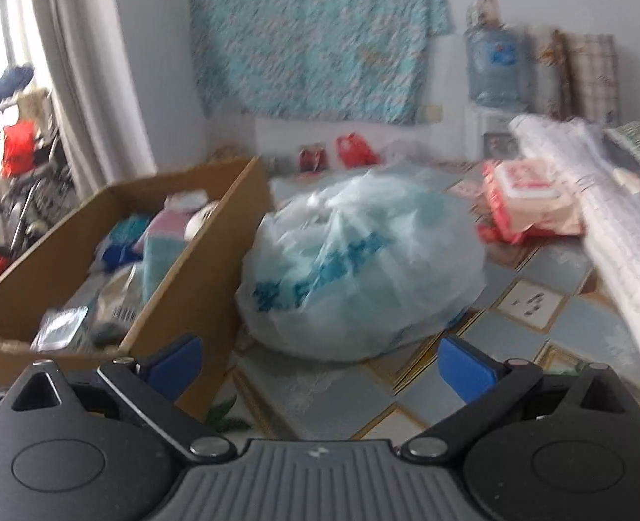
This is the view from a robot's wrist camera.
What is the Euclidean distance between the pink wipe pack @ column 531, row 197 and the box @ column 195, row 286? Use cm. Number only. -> 38.9
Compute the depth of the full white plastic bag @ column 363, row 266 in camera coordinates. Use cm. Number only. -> 29.0
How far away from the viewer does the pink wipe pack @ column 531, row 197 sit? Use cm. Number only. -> 39.6
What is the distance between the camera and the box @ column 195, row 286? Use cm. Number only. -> 28.1
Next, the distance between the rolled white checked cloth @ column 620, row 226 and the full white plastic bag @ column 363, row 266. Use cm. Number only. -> 30.0
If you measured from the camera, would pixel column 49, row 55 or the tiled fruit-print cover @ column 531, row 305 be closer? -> tiled fruit-print cover @ column 531, row 305
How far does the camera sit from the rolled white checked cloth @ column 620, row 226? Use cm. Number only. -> 30.6
